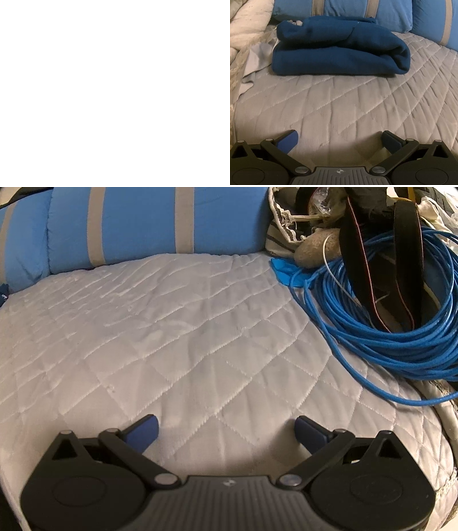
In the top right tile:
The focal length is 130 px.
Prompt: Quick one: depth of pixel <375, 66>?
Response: 195mm

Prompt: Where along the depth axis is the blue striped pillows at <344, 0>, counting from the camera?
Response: 367mm

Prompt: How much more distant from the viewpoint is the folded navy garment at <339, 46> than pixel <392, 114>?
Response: 32mm

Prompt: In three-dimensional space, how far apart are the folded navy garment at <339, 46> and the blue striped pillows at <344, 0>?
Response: 308mm

